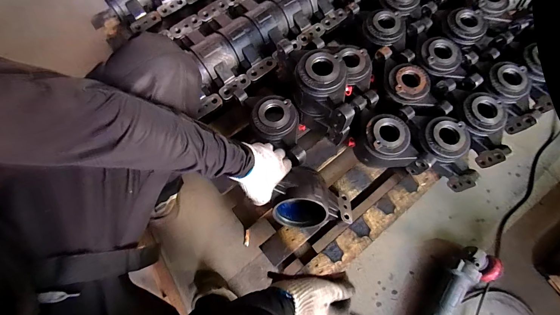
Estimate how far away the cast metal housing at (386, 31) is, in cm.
71.3
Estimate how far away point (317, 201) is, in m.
0.54
